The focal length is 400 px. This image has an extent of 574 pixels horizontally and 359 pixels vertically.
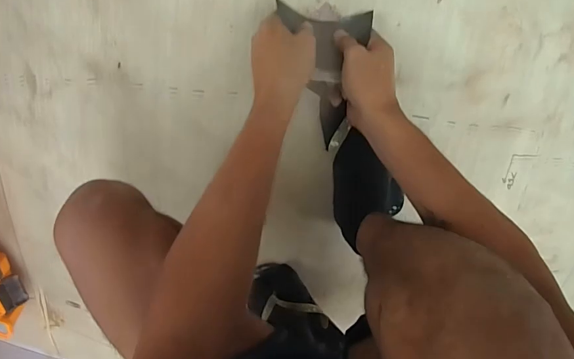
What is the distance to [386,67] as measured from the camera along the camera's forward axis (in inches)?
16.24

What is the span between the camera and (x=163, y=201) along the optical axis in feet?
1.991

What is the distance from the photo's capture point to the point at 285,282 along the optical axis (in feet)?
2.221

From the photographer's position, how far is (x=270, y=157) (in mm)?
364

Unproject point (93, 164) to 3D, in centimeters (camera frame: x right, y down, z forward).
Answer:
(-29.7, -1.6, 57.1)

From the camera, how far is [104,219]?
0.367 metres

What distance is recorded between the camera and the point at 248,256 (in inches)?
13.84

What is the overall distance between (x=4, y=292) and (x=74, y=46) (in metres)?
0.515

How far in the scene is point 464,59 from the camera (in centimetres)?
50.6

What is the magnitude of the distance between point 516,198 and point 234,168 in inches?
21.17

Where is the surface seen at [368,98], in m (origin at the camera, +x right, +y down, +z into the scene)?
(0.086, -0.084, 0.412)

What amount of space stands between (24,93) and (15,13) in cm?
12.4

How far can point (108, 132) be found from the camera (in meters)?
0.544

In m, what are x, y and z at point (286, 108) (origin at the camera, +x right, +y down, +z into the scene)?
(-0.001, -0.068, 0.381)

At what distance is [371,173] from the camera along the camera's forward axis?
56.1 centimetres
